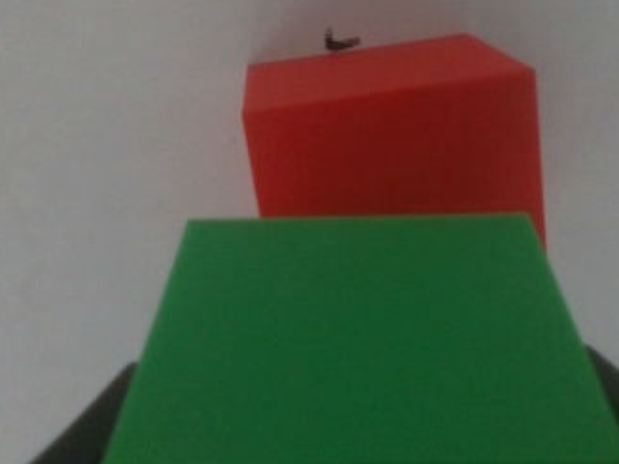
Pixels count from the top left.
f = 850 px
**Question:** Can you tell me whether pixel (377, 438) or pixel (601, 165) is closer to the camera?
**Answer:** The closer one is pixel (377, 438).

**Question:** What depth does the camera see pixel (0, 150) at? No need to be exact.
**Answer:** It's roughly 18 cm from the lens.

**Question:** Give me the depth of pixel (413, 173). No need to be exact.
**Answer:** About 15 cm.

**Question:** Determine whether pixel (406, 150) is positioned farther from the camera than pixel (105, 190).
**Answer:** No.

